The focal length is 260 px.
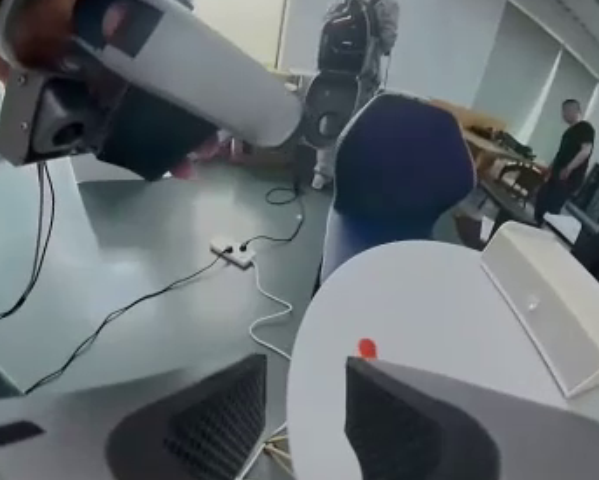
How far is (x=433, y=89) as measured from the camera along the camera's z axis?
2485 mm

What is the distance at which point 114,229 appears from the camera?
4.021ft

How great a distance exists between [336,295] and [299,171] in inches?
74.80

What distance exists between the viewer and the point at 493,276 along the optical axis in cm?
34.4

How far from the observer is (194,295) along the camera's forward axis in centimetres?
103.3

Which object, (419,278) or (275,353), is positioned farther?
(275,353)

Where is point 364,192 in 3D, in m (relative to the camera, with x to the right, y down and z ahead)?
(0.210, -0.154, 0.832)

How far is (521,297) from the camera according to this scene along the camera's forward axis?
0.285 meters

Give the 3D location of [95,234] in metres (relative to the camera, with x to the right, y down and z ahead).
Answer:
(-1.053, -0.020, 1.172)

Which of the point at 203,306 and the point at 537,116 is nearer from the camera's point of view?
the point at 203,306

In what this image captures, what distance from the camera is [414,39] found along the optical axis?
211.6cm

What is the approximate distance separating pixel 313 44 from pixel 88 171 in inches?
84.76

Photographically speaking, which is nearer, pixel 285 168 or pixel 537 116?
pixel 285 168

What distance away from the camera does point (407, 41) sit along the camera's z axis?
2.127 m

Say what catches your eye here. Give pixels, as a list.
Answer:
- knife [367,351]

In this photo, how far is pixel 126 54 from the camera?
0.222 ft

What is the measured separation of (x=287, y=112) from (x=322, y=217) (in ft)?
5.099
